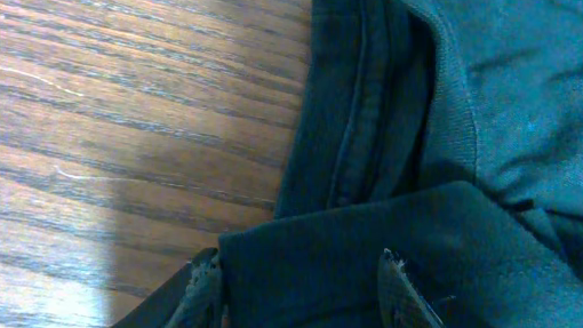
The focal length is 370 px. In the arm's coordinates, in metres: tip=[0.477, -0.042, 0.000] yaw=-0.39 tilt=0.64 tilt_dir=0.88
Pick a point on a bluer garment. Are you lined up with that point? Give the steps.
Bluer garment: at (477, 164)
Where the gripper would land, going straight down: (300, 268)
Error right in the picture ≈ 0.050 m
Error up in the picture ≈ 0.027 m
Picture right, in the arm's axes = (cos(yaw), sin(yaw)) = (cos(-0.39), sin(-0.39)) = (0.925, -0.380)
Picture up, in the arm's axes = (-sin(yaw), cos(yaw)) = (0.380, 0.925)
Move = error right * picture right + error up * picture up = 0.050 * (0.925, -0.380) + 0.027 * (0.380, 0.925) = (0.057, 0.006) m
Target = tip + move = (0.477, -0.042) + (0.057, 0.006) = (0.534, -0.036) m
Distance to move = sqrt(0.057^2 + 0.006^2) = 0.057 m
Lined up (within 0.02 m)? 0.057 >= 0.02, so no
